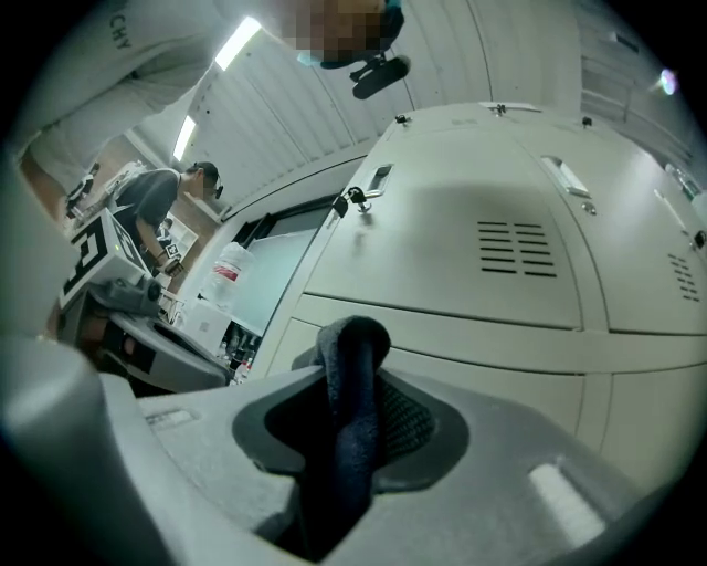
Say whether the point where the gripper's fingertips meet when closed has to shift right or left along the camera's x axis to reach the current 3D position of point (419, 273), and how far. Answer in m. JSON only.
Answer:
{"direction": "right", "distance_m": 0.064}

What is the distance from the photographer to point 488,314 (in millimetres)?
101

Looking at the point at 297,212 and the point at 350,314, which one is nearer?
the point at 350,314

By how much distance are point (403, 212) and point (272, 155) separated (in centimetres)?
282.6

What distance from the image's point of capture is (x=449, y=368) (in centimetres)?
9.8

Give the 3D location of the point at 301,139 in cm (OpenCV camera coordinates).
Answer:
(-68.6, -183.0, 168.2)

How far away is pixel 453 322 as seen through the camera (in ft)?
0.365

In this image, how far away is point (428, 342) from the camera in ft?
0.371

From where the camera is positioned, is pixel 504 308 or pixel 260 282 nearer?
pixel 504 308

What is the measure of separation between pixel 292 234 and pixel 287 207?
839 mm

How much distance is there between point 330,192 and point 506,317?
2313 mm

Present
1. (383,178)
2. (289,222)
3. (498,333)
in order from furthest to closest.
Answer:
1. (289,222)
2. (383,178)
3. (498,333)

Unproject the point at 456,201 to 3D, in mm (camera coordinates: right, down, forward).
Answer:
(115, -92, 160)

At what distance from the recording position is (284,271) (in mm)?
1683

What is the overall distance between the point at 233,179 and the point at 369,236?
384.7cm

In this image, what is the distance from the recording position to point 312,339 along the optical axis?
15.8cm

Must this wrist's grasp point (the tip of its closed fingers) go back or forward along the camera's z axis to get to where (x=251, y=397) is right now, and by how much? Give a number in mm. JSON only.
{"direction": "back", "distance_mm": 53}

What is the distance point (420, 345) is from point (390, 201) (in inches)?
7.14

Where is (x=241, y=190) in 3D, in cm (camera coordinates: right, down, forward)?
(-231.0, -189.2, 275.4)

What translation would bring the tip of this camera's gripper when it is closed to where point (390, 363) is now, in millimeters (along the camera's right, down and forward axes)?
(34, 7, 11)

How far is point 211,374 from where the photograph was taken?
8.8 cm

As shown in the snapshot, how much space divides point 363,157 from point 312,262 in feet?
5.849

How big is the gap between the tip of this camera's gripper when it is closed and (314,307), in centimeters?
8.4

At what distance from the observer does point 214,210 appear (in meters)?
3.124

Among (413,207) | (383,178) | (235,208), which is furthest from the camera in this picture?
(235,208)

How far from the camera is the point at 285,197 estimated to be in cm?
231.7
